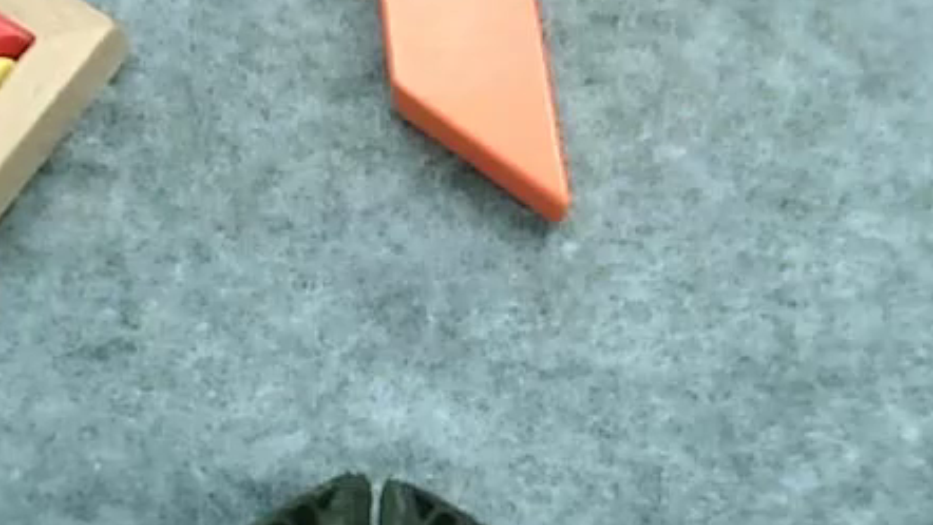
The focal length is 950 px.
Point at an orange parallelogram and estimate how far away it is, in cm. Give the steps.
Location: (471, 81)
Endpoints: (387, 40), (539, 15)
Span in pixels = sqrt((539 - 387)^2 + (40 - 15)^2) = 154 px
Actual span: about 2.5 cm
Depth = focal length * actual span / span in pixels = 950 * 2.5 / 154 = 15.4 cm
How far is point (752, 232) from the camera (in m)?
0.153
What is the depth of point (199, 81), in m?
0.163
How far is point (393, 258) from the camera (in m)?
0.154
